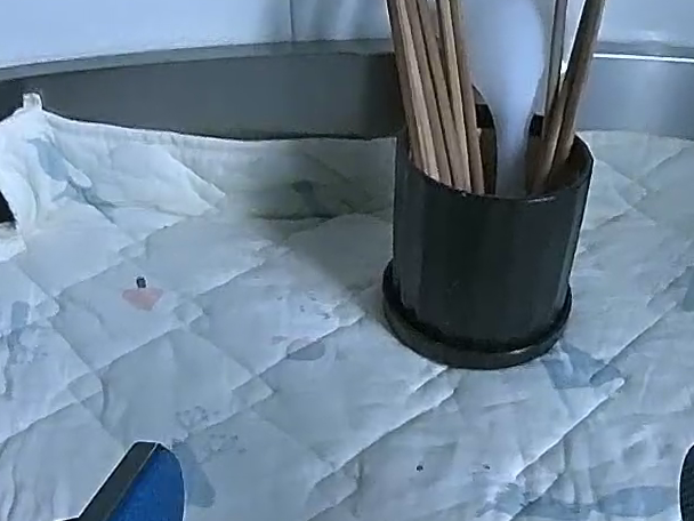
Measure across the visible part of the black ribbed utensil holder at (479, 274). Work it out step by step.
Physical size ≈ 9.6 cm
Edge pixels: (393, 241), (573, 259)
Size in the image = sqrt((573 - 393)^2 + (259 - 241)^2) = 181 px
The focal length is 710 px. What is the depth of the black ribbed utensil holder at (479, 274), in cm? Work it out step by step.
Depth = focal length * physical size / size in the image = 710 * 9.6 / 181 = 37.7 cm
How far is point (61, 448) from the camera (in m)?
0.32
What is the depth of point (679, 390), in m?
0.38
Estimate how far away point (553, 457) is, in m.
0.34
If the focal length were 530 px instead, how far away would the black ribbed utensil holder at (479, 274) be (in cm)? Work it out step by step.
Depth = focal length * physical size / size in the image = 530 * 9.6 / 181 = 28.1 cm
